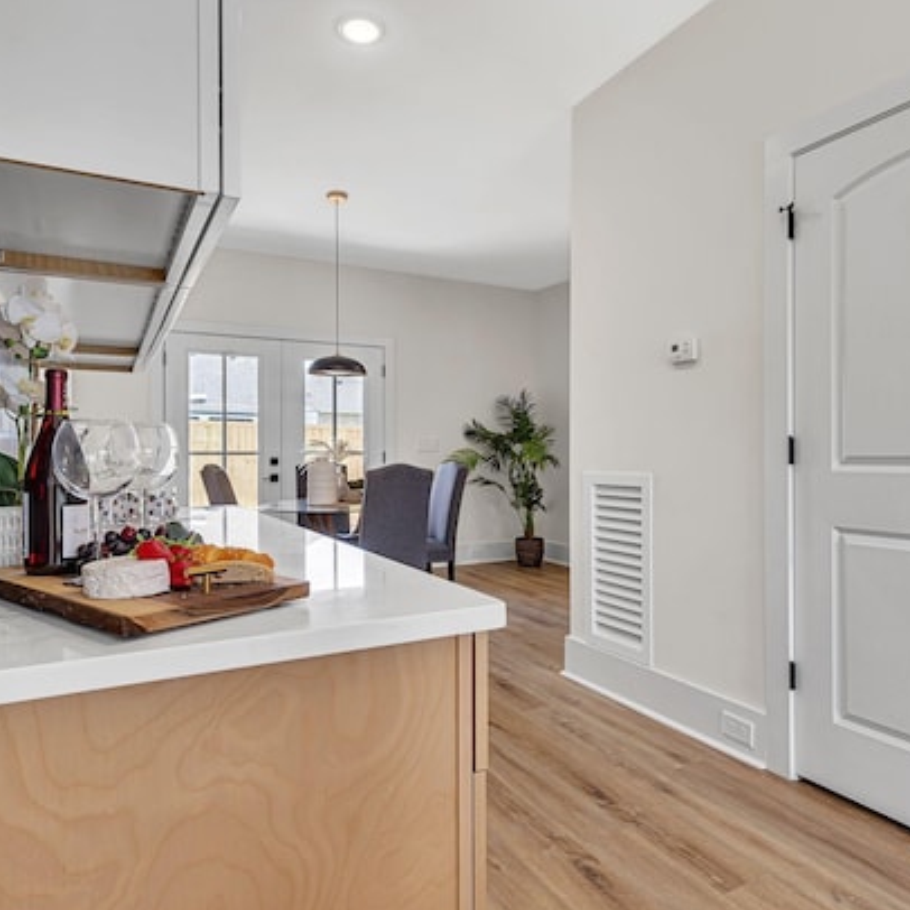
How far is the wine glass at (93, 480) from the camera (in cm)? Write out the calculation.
Edges: (97, 420), (97, 544)
Actual size ≈ 19.3 cm
Apparent size = 544 - 420 = 124 px
Focal length ≈ 690 px
Depth = focal length × actual size / apparent size = 690 × 19.3 / 124 = 107.4 cm
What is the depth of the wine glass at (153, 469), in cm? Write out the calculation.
Edges: (150, 423), (147, 527)
Actual size ≈ 17.4 cm
Apparent size = √((150 - 147)² + (527 - 423)²) = 104 px
Depth = focal length × actual size / apparent size = 690 × 17.4 / 104 = 115.4 cm
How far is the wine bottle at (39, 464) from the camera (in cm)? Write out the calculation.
Edges: (55, 368), (54, 573)
Actual size ≈ 31.9 cm
Apparent size = √((55 - 54)² + (573 - 368)²) = 205 px
Depth = focal length × actual size / apparent size = 690 × 31.9 / 205 = 107.4 cm
